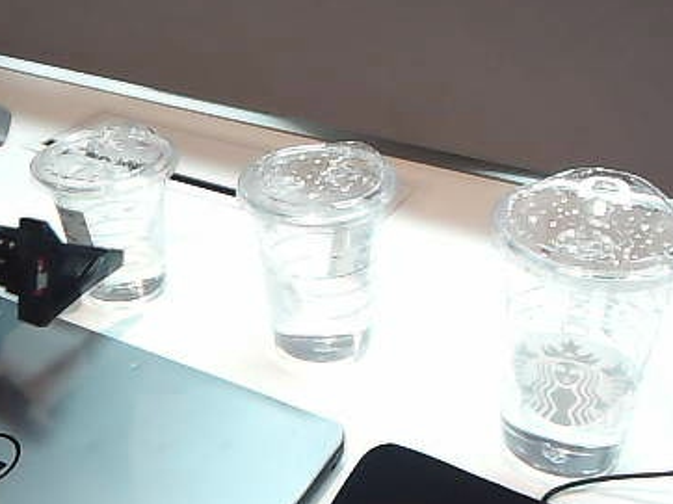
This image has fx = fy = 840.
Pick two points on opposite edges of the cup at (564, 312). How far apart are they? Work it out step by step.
Actual span: about 16.3 cm
Endpoints: (510, 449), (621, 171)
Apparent span = sqrt((621 - 510)^2 + (449 - 171)^2) = 299 px
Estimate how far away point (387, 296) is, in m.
0.61
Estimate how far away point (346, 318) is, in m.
0.53
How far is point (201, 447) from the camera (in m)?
0.46
